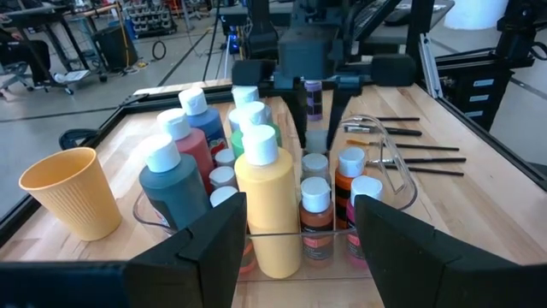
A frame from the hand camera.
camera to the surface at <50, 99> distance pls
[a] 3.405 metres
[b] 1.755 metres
a
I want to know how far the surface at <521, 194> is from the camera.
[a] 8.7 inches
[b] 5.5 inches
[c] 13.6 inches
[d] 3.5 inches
c
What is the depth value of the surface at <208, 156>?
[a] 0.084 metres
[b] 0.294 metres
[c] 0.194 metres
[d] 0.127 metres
b
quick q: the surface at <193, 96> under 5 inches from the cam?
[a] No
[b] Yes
a
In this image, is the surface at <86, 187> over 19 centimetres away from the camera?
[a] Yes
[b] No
a
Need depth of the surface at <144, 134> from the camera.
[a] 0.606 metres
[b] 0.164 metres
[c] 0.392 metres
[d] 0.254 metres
a
